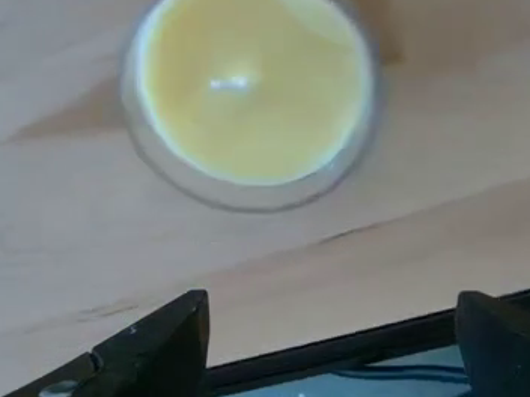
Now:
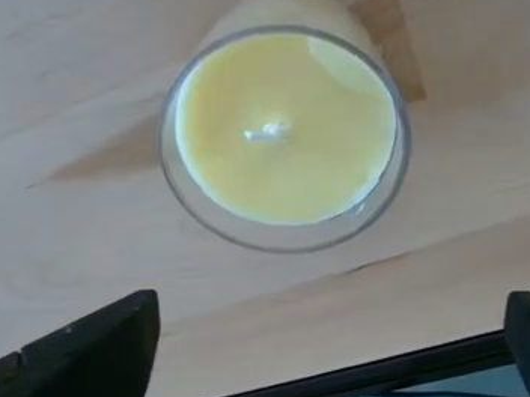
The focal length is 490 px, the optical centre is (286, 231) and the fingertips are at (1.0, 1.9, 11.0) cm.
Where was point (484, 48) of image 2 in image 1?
[464, 8]
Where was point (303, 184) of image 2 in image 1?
[273, 140]
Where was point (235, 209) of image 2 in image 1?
[204, 168]
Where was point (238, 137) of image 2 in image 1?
[204, 89]
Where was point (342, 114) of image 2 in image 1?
[313, 65]
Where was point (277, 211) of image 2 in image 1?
[247, 170]
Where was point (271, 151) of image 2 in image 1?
[239, 104]
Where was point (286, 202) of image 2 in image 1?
[256, 160]
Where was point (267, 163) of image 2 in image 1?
[235, 117]
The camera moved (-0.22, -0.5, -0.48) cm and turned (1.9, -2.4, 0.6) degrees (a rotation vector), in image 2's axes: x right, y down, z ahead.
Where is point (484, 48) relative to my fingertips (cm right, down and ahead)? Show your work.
Same point in image 1: (464, 8)
Lens distortion: small
Corrected for the turn = (464, 8) rotated by (-1.9, 2.4, -0.6) degrees = (483, 22)
Shift in y = 22 − 48 = -26 px
Pixels from centre = 22 − 231 = -209 px
Depth = (focal length × move down − pixels from centre × move ahead) / shift = (490 × (-0.5) − (-209) × (-0.48)) / (-26) = (-245 − 100.32) / (-26) = -345.32 / (-26) = 13.3 cm
Right of the camera = (x − centre x) × depth / focal length = (484 − 286) × 13.3 / 490 = 5.4 cm
Down from the camera = (y − centre y) × depth / focal length = (48 − 231) × 13.3 / 490 = -5.0 cm
From the fingertips = (right, down, depth) − fingertips = (5.4, -5.0, 13.3) − (1.0, 1.9, 11.0) = (4.4, -6.9, 2.3) cm
Between the fingers? no
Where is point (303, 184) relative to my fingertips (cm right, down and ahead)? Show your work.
Same point in image 1: (273, 140)
Lens distortion: small
Corrected for the turn = (273, 140) rotated by (-1.9, 2.4, -0.6) degrees = (293, 157)
Shift in y = 157 − 184 = -27 px
Pixels from centre = 157 − 231 = -74 px
Depth = (focal length × move down − pixels from centre × move ahead) / shift = (490 × (-0.5) − (-74) × (-0.48)) / (-27) = (-245 − 35.52) / (-27) = -280.52 / (-27) = 10.4 cm
Right of the camera = (x − centre x) × depth / focal length = (303 − 286) × 10.4 / 490 = 0.4 cm
Down from the camera = (y − centre y) × depth / focal length = (184 − 231) × 10.4 / 490 = -1.0 cm
From the fingertips = (right, down, depth) − fingertips = (0.4, -1.0, 10.4) − (1.0, 1.9, 11.0) = (-0.6, -2.9, -0.6) cm
Between the fingers? no
